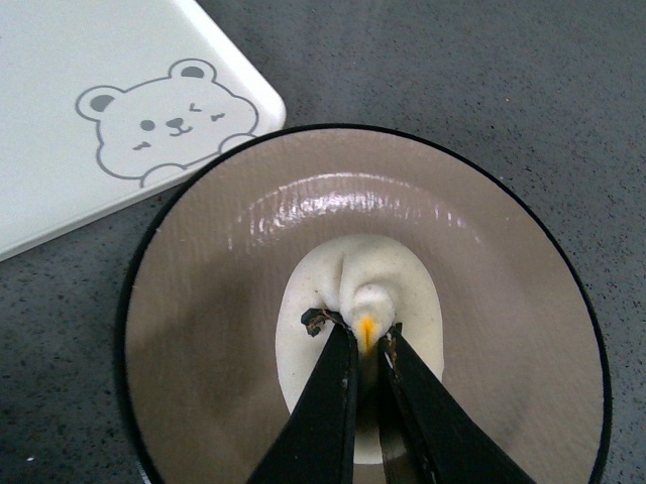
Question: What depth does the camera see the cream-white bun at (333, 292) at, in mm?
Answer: 102mm

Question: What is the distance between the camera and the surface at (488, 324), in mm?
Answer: 205mm

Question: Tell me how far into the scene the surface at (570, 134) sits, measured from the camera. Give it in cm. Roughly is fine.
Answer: 34cm

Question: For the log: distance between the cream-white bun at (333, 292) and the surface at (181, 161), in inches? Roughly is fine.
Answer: 8in

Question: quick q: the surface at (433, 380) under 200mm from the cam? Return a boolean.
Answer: true

